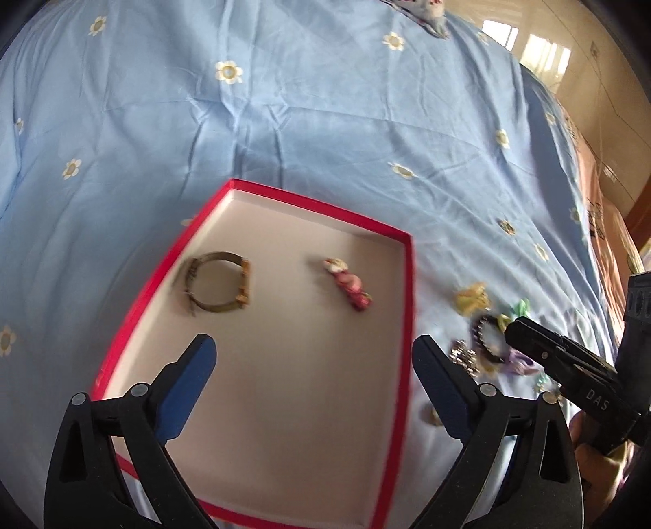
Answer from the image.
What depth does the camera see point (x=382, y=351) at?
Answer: 19.9 centimetres
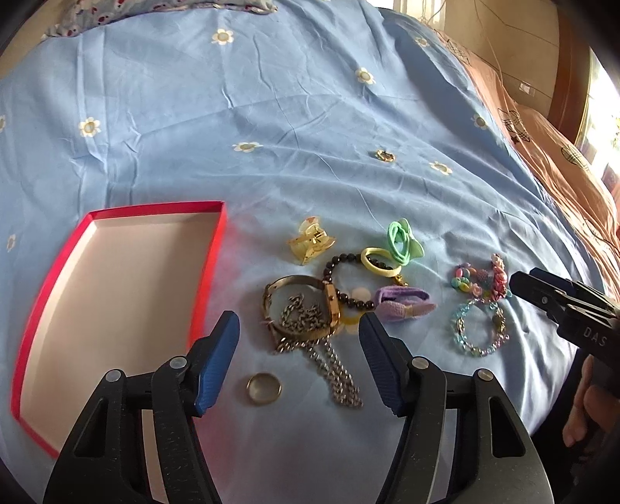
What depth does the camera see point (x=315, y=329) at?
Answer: 17.2 centimetres
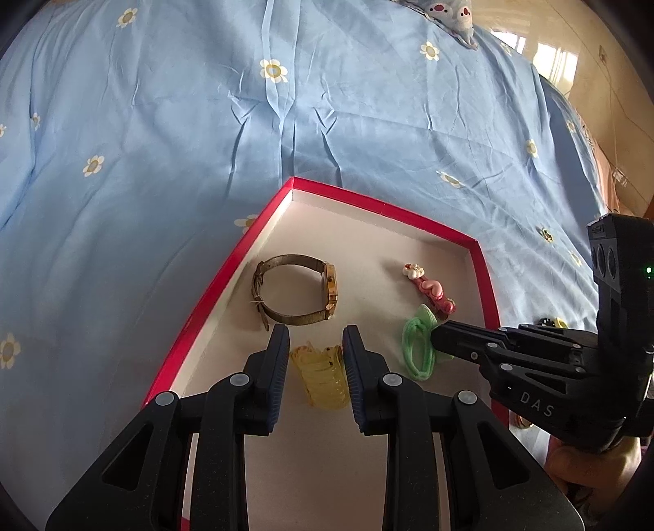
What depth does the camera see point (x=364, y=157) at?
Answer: 33.3 centimetres
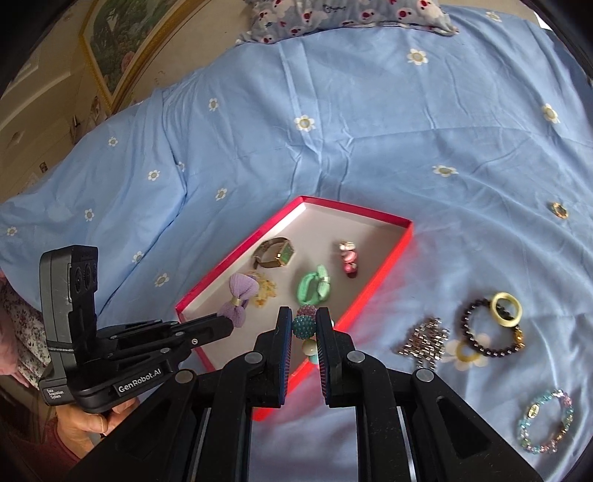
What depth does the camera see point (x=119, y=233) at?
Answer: 58.1 centimetres
